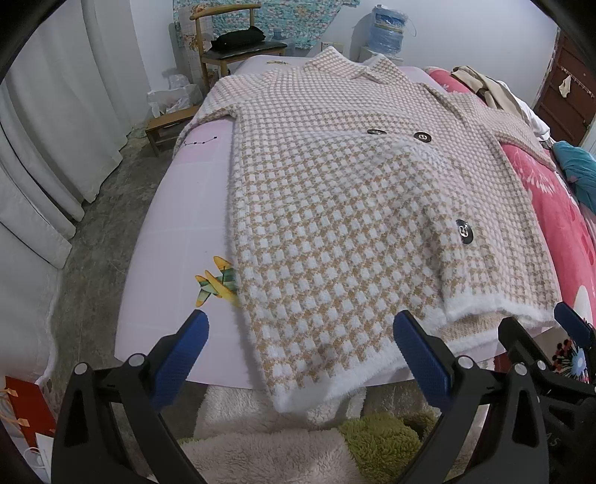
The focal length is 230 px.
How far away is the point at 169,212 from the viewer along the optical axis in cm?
21.2

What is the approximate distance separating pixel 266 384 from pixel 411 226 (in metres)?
0.156

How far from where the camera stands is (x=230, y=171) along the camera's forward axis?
0.759 feet

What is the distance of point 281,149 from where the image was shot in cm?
23.4

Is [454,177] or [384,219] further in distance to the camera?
[454,177]

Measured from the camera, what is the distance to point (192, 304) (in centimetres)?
17.2

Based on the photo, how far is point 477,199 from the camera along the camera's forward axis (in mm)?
205

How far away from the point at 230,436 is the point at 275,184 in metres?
0.220

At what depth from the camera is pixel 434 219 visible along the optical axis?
156mm

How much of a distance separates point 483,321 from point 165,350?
0.229m

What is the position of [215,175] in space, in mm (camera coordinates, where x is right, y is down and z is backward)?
(-89, -83, -230)

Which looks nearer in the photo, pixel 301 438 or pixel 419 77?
pixel 301 438

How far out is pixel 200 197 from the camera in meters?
0.218

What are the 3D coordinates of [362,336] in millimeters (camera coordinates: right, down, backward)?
(44, 58, -143)

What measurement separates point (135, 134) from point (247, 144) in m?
1.401

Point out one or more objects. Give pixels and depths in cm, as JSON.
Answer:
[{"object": "fluffy coat", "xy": [335, 224], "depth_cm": 17.9}]

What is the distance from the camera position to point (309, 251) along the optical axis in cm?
17.3

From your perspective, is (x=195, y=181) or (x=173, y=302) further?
(x=195, y=181)
